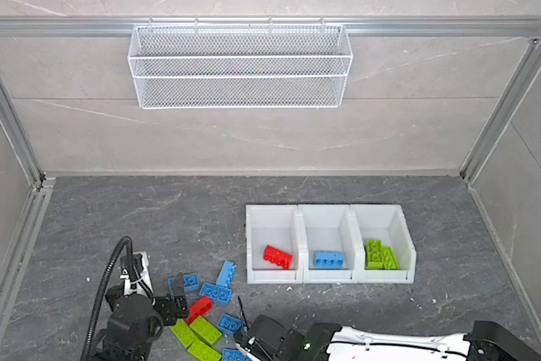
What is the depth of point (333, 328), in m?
0.63
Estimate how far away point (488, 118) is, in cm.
112.8
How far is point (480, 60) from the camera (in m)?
1.01
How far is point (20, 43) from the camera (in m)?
0.98
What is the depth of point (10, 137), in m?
1.12
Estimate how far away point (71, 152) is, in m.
1.22
